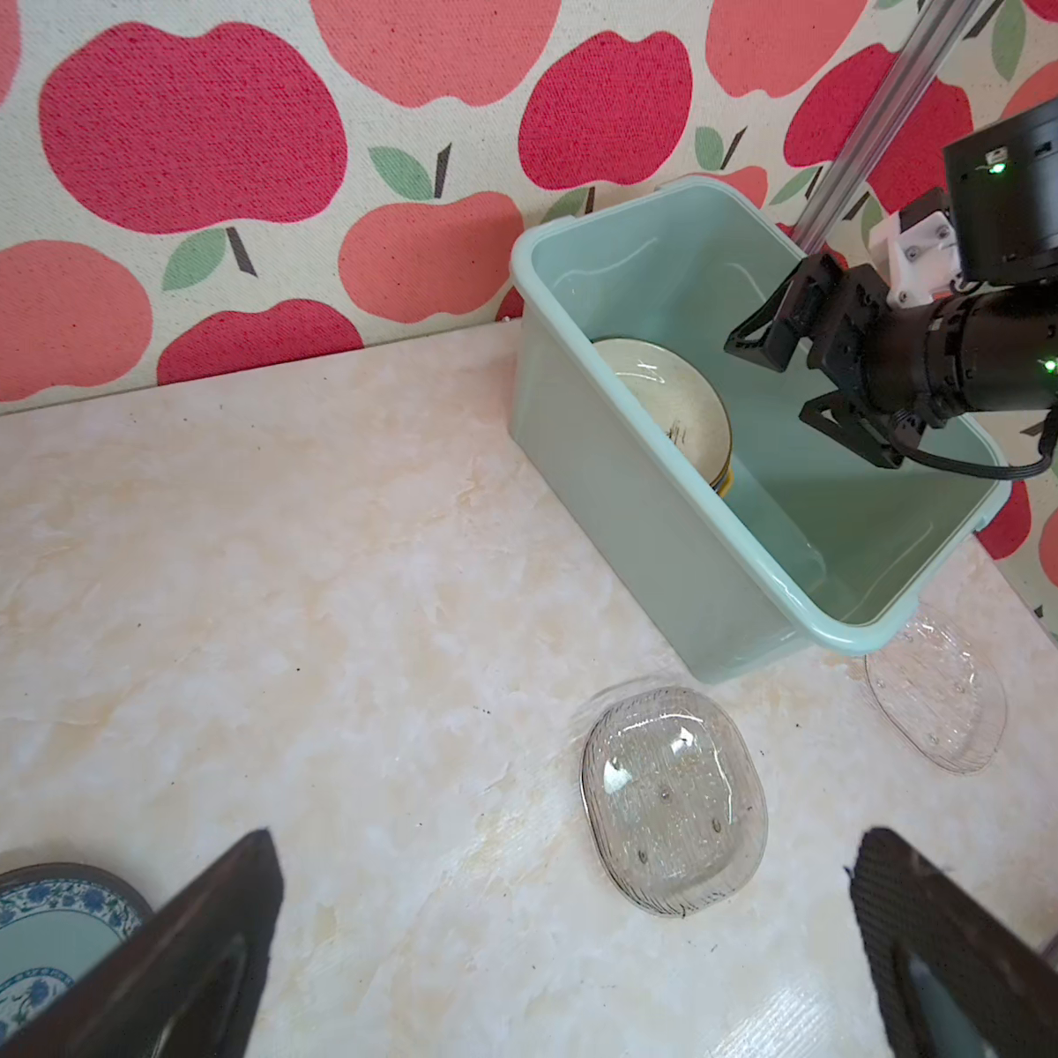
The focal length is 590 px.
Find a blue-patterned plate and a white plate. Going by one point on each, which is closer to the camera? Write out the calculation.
Blue-patterned plate: pixel (21, 935), depth: about 34.3 cm
White plate: pixel (674, 391), depth: about 59.6 cm
Comparison: 34.3 < 59.6
Closer: blue-patterned plate
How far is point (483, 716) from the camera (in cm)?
46.4
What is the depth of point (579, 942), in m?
0.41
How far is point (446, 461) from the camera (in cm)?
56.0
